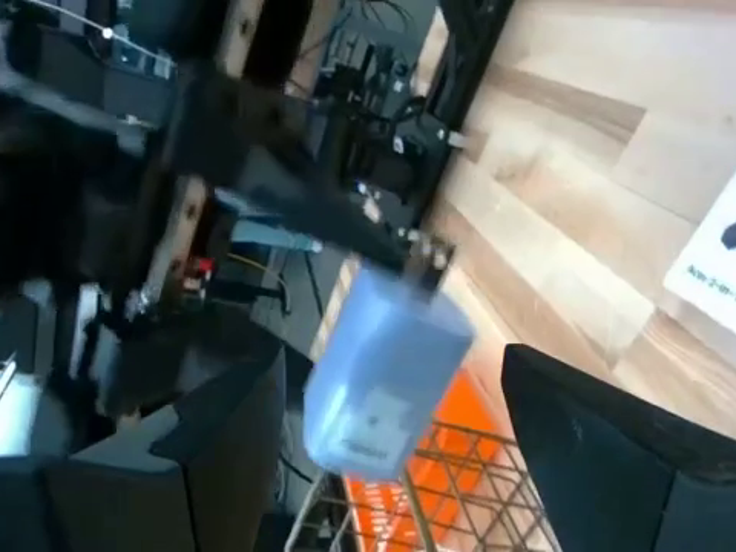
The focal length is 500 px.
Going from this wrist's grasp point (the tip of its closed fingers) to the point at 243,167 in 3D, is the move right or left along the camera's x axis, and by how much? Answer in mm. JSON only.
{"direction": "left", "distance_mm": 42}

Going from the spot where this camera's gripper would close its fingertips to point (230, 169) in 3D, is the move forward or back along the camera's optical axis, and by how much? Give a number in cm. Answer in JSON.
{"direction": "forward", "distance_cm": 3.0}

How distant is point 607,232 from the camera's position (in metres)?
0.303

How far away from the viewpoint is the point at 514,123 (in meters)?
0.418

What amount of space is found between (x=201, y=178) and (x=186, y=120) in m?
0.016

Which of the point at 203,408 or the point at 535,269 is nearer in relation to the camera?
the point at 203,408

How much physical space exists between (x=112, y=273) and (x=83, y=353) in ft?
0.095

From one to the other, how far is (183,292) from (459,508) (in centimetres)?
29.8

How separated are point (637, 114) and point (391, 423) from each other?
0.274 m

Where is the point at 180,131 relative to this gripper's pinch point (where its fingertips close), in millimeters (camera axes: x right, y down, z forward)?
(-58, -59, 23)

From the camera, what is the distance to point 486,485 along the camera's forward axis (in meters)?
0.359

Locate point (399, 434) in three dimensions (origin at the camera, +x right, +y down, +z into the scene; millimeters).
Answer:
(7, 37, 115)

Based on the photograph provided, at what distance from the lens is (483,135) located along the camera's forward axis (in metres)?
0.459

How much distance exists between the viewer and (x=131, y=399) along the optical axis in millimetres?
154

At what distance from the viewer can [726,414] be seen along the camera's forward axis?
22.0 centimetres

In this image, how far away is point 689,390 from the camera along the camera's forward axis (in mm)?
238

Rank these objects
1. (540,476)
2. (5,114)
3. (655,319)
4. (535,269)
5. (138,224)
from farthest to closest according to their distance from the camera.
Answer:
1. (535,269)
2. (655,319)
3. (138,224)
4. (5,114)
5. (540,476)

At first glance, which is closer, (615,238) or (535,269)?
(615,238)

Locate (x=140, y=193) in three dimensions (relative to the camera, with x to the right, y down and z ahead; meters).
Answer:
(-0.071, -0.025, 0.152)

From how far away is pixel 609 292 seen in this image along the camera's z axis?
0.293 metres

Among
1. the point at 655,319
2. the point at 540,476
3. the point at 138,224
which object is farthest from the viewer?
the point at 655,319

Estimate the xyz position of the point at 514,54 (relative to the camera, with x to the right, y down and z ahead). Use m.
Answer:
(0.128, -0.194, 0.438)

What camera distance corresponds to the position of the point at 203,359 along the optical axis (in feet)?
0.513

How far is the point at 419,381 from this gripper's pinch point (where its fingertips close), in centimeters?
0.6

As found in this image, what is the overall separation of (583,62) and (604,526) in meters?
0.357

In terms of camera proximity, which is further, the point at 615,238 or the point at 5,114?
the point at 615,238

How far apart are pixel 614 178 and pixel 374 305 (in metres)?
0.254
